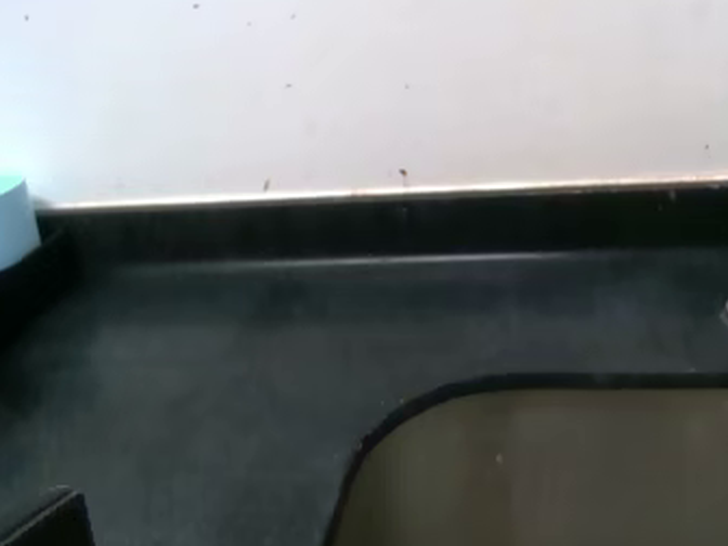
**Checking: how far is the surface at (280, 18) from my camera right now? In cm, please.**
46.9 centimeters

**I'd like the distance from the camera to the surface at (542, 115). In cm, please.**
46.6 centimeters

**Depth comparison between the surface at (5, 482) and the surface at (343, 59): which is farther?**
the surface at (343, 59)

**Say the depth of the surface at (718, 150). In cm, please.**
45.4 centimeters

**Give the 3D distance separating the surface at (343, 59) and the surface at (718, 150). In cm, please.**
25.6 centimeters

